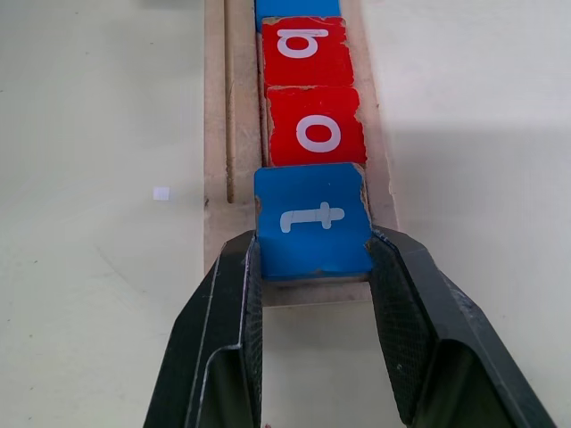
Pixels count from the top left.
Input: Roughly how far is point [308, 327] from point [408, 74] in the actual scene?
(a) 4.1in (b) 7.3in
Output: a
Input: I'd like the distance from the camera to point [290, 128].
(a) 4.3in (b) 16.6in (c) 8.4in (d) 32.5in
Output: a
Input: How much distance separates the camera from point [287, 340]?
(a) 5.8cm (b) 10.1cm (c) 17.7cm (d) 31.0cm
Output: b
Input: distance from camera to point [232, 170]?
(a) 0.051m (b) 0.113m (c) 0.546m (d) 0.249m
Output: b
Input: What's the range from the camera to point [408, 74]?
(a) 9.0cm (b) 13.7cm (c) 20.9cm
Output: b
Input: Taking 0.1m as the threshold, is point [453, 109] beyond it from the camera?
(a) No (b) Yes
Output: b
